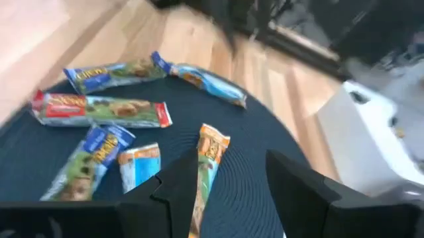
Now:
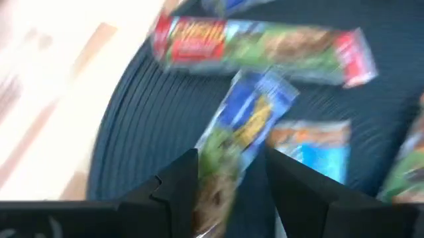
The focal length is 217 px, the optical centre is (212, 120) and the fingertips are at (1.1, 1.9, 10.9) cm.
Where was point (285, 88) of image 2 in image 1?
[127, 132]
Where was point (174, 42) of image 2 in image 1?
[48, 106]
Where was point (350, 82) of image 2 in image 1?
[163, 126]
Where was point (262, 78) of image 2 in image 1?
[111, 126]
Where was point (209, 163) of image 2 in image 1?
[74, 171]
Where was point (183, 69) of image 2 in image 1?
[56, 121]
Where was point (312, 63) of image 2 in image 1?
[141, 117]
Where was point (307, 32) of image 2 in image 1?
[137, 102]
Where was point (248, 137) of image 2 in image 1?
[102, 156]
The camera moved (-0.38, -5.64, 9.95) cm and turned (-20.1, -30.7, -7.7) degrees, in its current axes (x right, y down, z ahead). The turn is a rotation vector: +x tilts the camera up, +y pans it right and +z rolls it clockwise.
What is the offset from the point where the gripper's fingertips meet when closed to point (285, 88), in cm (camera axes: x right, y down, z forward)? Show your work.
In image 1: (127, 132)
Lens distortion: small
With the camera's turn undone = (127, 132) rotated by (20.1, 30.7, 7.7) degrees = (252, 50)
Shift in y = 50 − 88 = -38 px
Pixels from centre = 50 − 120 = -70 px
Depth = (focal length × move down − pixels from centre × move ahead) / shift = (217 × (-5.64) − (-70) × 9.95) / (-38) = (-1223.88 − (-696.5)) / (-38) = -527.38 / (-38) = 13.9 cm
Right of the camera = (x − centre x) × depth / focal length = (285 − 212) × 13.9 / 217 = 4.7 cm
Down from the camera = (y − centre y) × depth / focal length = (88 − 120) × 13.9 / 217 = -2.0 cm
From the fingertips = (right, down, depth) − fingertips = (4.7, -2.0, 13.9) − (1.1, 1.9, 10.9) = (3.6, -3.9, 3.0) cm
Between the fingers? no
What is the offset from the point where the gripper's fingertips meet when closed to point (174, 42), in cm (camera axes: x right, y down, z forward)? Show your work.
In image 1: (48, 106)
Lens distortion: small
With the camera's turn undone = (48, 106) rotated by (20.1, 30.7, 7.7) degrees = (189, 22)
Shift in y = 22 − 42 = -20 px
Pixels from centre = 22 − 120 = -98 px
Depth = (focal length × move down − pixels from centre × move ahead) / shift = (217 × (-5.64) − (-98) × 9.95) / (-20) = (-1223.88 − (-975.1)) / (-20) = -248.78 / (-20) = 12.4 cm
Right of the camera = (x − centre x) × depth / focal length = (174 − 212) × 12.4 / 217 = -2.2 cm
Down from the camera = (y − centre y) × depth / focal length = (42 − 120) × 12.4 / 217 = -4.5 cm
From the fingertips = (right, down, depth) − fingertips = (-2.2, -4.5, 12.4) − (1.1, 1.9, 10.9) = (-3.3, -6.4, 1.5) cm
Between the fingers? no
